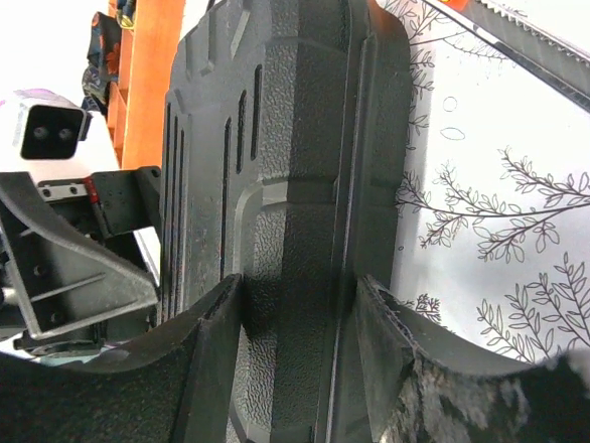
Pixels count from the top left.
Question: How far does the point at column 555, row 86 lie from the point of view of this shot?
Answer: Close to 114 mm.

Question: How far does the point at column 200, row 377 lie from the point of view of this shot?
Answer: Close to 85 mm.

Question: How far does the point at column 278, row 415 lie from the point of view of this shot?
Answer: Close to 131 mm.

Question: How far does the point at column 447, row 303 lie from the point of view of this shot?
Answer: Close to 146 mm.

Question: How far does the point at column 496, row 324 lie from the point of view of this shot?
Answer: Close to 129 mm.

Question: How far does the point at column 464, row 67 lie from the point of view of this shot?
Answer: Close to 141 mm.

